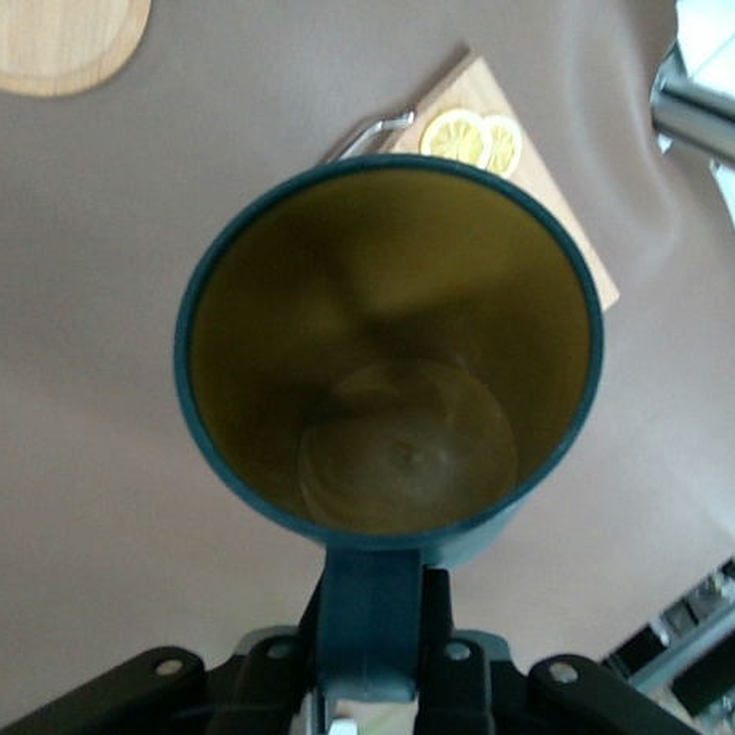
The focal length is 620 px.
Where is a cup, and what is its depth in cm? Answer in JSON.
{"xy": [391, 321], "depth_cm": 17.8}
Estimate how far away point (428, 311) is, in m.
0.174
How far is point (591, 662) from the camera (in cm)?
11.3
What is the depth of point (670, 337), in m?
0.814
